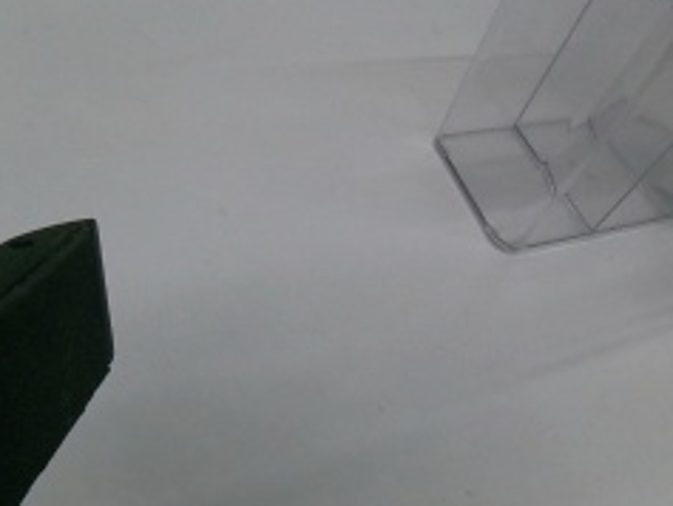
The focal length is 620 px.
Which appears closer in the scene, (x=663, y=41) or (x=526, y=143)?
(x=663, y=41)

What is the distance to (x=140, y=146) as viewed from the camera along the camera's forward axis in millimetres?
208

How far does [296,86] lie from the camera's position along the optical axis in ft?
0.80

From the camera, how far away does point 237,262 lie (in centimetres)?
19.1

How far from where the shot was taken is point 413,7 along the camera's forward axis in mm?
296

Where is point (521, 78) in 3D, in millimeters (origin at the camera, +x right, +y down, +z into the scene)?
(59, -56, 194)

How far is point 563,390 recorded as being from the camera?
0.19 metres

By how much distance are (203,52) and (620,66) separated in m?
0.15

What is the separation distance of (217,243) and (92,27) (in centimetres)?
10.9

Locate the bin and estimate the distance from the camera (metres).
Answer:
(646, 78), 0.154 metres

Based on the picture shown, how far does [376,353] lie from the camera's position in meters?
0.18

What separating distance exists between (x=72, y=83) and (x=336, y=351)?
0.433 feet

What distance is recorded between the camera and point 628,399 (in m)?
0.19

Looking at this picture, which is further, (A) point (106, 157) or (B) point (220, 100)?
(B) point (220, 100)

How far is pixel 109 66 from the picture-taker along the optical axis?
0.23m

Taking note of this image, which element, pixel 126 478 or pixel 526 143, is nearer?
pixel 126 478

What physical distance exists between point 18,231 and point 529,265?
0.540 feet

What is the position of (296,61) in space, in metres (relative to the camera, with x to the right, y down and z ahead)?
(-0.016, -0.079, 0.253)
